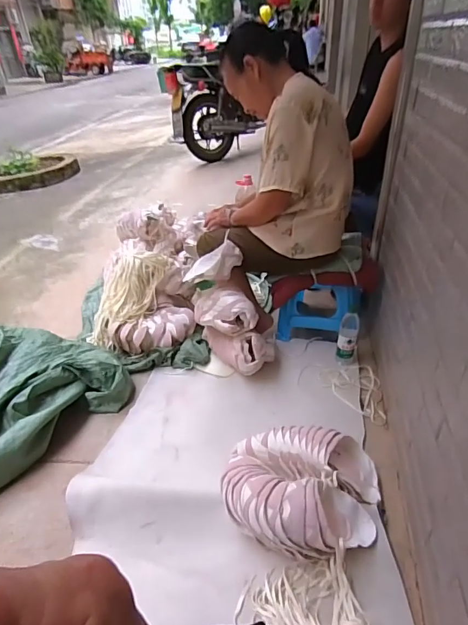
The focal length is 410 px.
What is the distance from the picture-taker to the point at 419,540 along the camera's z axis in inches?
33.75

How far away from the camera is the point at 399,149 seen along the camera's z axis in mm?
1508

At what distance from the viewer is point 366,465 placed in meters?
1.06

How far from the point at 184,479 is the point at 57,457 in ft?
1.48

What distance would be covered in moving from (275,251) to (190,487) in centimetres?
84.0

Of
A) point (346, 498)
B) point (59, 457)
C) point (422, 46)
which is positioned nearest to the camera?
point (346, 498)

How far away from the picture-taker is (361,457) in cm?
107.1

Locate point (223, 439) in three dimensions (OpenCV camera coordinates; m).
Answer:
(-0.036, 0.419, 1.269)

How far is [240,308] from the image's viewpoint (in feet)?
4.59

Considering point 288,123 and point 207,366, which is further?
point 207,366

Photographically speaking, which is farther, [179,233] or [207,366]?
[179,233]

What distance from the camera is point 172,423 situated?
1336mm

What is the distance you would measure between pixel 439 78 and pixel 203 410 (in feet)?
3.59

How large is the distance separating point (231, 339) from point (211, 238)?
0.39 meters

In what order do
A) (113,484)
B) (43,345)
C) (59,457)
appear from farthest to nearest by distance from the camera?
(43,345)
(59,457)
(113,484)

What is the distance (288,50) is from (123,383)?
1177 millimetres

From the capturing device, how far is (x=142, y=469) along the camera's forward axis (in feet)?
3.67

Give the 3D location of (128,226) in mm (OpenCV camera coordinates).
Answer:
(-550, -398, 2265)

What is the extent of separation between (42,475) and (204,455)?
499 millimetres

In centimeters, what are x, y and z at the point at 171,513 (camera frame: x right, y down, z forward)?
(-16.8, 53.9, 101.1)

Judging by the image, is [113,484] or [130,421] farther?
[130,421]

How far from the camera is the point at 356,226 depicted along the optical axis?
2.26 m

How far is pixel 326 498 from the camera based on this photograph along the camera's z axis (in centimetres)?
91.1
